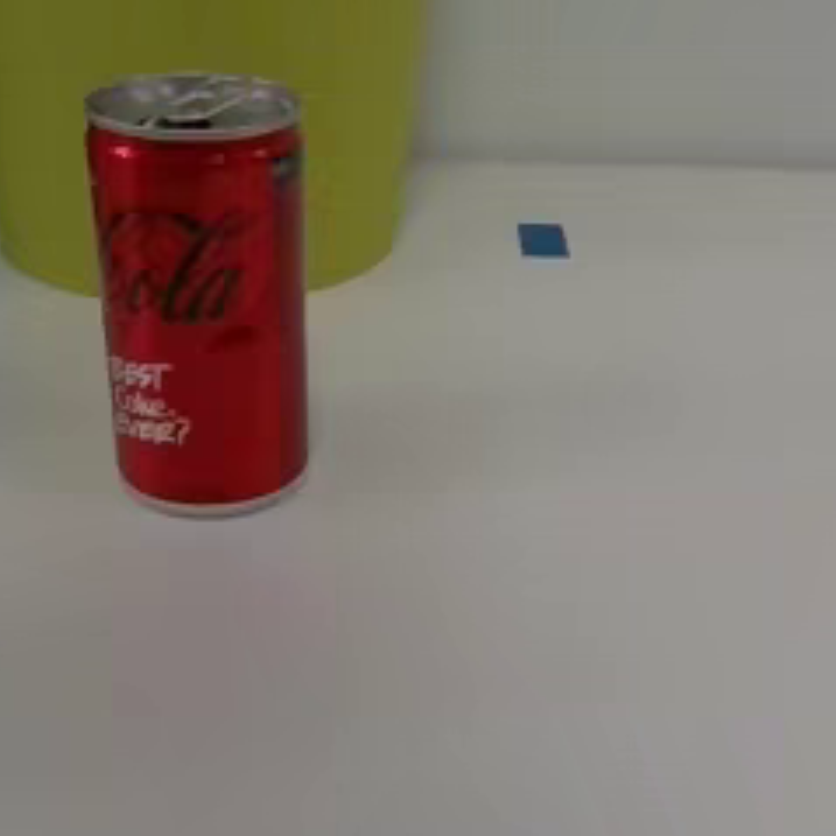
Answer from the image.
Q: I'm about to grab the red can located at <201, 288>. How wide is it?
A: 5.0 centimeters
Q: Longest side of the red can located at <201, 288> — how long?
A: 10.9 centimeters
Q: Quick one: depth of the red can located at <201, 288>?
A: 32.7 centimeters
